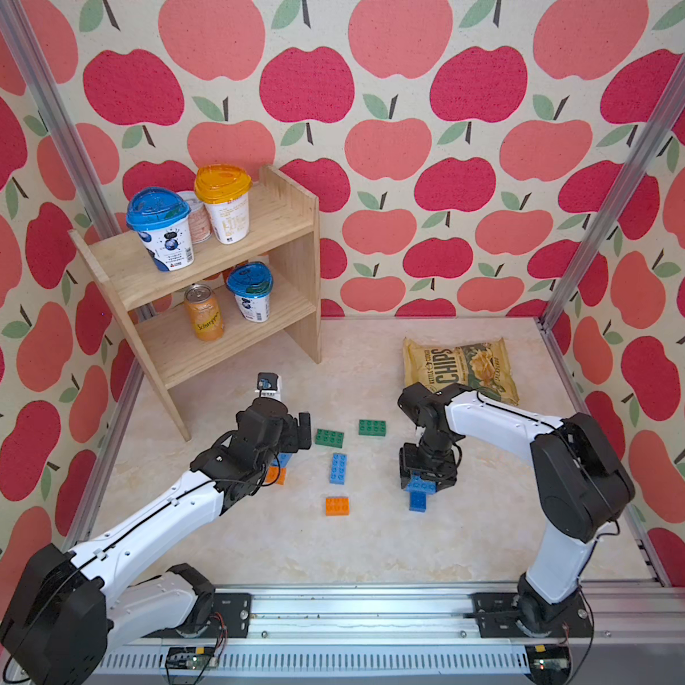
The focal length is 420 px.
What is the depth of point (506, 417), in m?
0.589
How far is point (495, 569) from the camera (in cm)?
81.6
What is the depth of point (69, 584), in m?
0.453
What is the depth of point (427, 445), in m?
0.785
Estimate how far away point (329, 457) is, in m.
0.958
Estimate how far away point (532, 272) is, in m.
1.159
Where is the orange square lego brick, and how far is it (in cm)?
(334, 506), 87.1 cm
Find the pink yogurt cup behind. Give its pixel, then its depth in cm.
(203, 233), 76.0 cm
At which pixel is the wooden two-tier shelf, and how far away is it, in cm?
(285, 241), 78.5 cm
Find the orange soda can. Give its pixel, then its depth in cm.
(203, 309), 81.8 cm
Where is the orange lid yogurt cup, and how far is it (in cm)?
(230, 222), 72.2 cm
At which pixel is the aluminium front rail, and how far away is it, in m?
(314, 631), 0.749 m
